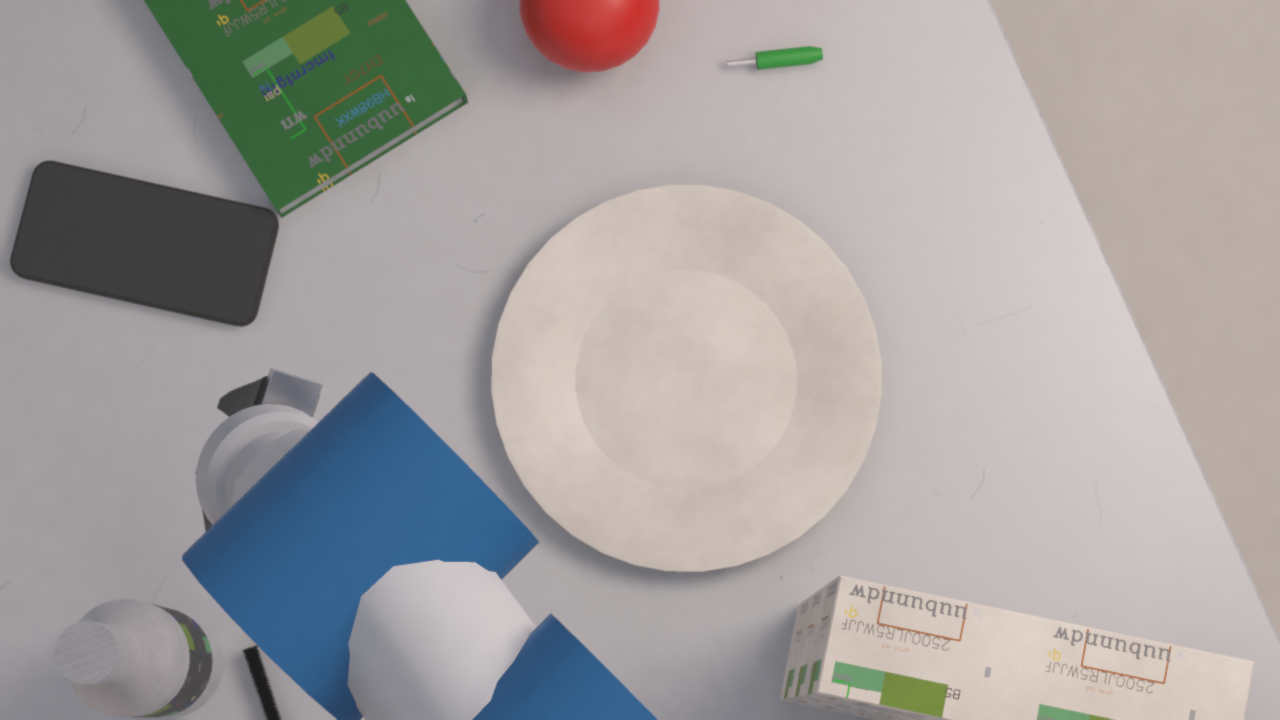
1. Depth order question: does the spot at (1081, 67) come after the plate at (686, 378) going away from the camera?
yes
2. Which object has the greater depth, the spot at (845, 75) or the box at (991, 664)?
the spot at (845, 75)
3. Compare the depth of the plug at (781, 58) and the spot at (1202, 693); which is closer to the camera?
the spot at (1202, 693)
4. Does the bolt at (261, 683) fall at a range of less than 0.7m from the camera?
no
5. In this picture, how far from the camera is the spot at (375, 67)? [meters]
approximately 1.49m
6. Say how far the plate at (686, 378) is from the plug at (781, 58). [meters]
approximately 0.19m
7. Say the depth of the spot at (736, 443). [meters]
approximately 1.48m
8. So is the spot at (693, 9) further from the camera than 3m, would you say?
no
